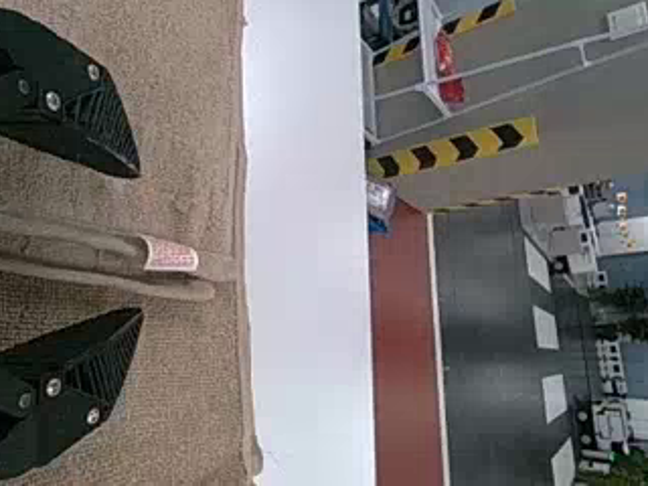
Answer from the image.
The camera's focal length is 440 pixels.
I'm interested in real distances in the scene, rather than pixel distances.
How far is the spot at x=574, y=383 located from the spot at x=513, y=146? Round it.
7.8 meters.
How far is the spot at x=248, y=428 located from the spot at x=454, y=276? Round it.
3.3 meters.
How far is the spot at x=237, y=296 located from the spot at x=393, y=116? Round it.
2.1 meters.
How far is the spot at x=454, y=276 from where the picture was taken? Round it.
3.4 meters.
Taking the spot at x=237, y=296 as the closer one, how much farther is the spot at x=393, y=116? Round it.
2.0 meters.
Which sits closer to the camera, the spot at x=513, y=146 or the spot at x=248, y=428, in this frame?
The spot at x=248, y=428.
What depth does the camera see the spot at x=276, y=201 at? Round it.
0.3 meters.
